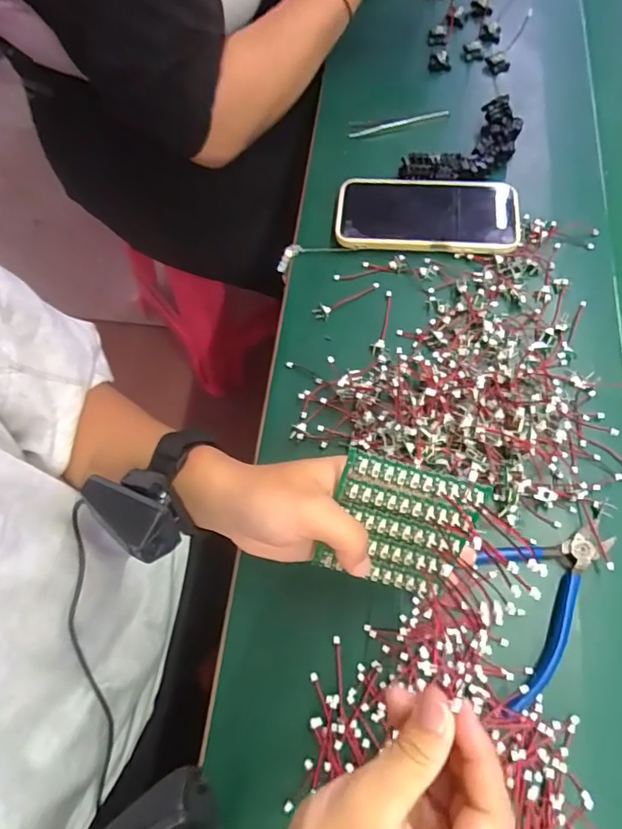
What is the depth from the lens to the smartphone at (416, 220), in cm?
50.2
